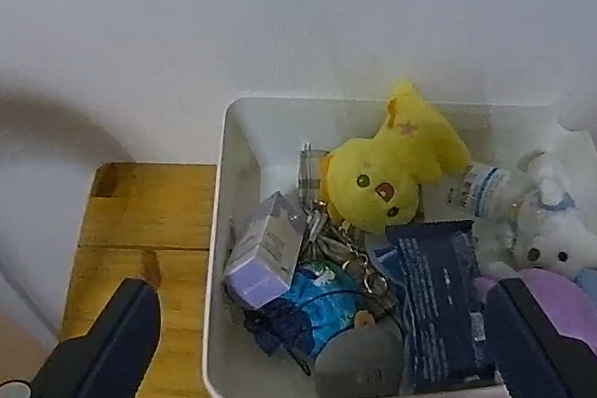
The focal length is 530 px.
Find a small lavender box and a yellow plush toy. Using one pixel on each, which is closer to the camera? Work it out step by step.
Small lavender box: pixel (261, 265), depth: about 30.9 cm
Yellow plush toy: pixel (369, 181), depth: about 35.4 cm
Comparison: 30.9 < 35.4
Closer to the camera: small lavender box
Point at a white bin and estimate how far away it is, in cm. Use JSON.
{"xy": [265, 134], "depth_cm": 40.2}
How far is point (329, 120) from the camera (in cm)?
39.9
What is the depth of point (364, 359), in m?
0.300
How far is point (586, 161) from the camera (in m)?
0.380
